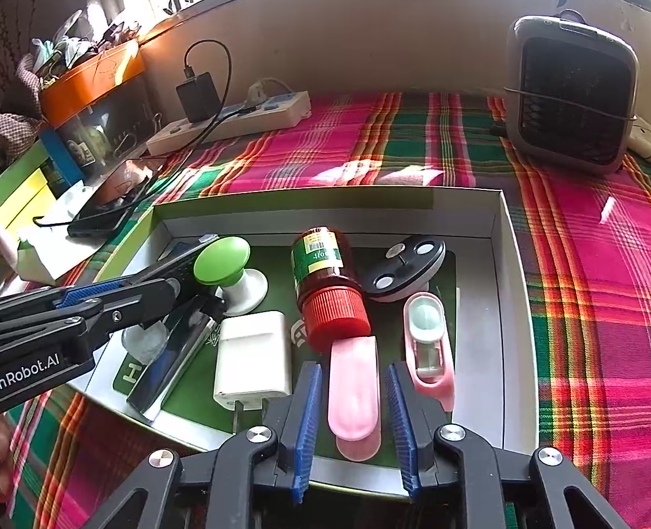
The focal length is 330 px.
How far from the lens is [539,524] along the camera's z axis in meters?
0.04

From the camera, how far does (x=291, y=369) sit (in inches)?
5.59

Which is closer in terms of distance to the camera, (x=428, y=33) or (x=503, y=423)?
(x=503, y=423)

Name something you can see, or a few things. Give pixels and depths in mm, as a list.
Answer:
- grey fan (570, 89): 173 mm

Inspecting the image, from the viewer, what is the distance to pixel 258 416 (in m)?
0.13

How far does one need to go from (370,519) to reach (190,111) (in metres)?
0.49

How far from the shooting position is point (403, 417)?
3.25 inches

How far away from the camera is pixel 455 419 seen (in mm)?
114

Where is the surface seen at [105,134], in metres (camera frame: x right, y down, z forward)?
(-0.412, -0.248, 0.470)

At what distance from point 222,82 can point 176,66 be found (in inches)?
4.70

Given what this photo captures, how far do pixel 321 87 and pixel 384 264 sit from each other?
15.58 inches

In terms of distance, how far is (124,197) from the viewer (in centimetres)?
32.0

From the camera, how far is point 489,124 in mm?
300

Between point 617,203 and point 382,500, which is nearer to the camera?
point 382,500

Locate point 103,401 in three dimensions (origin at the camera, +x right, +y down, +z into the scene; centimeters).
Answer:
(-13.8, 7.9, 15.2)

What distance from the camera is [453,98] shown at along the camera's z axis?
0.36 m

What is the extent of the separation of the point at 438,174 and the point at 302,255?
0.460 ft

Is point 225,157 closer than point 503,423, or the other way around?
point 503,423
